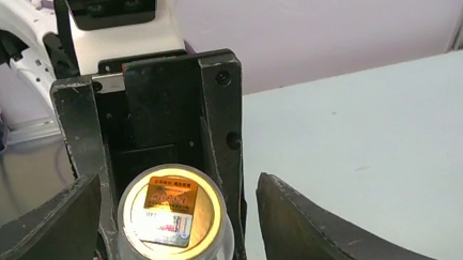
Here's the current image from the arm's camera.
- the lid at (x=172, y=210) distance from fingertips: 0.4 inches
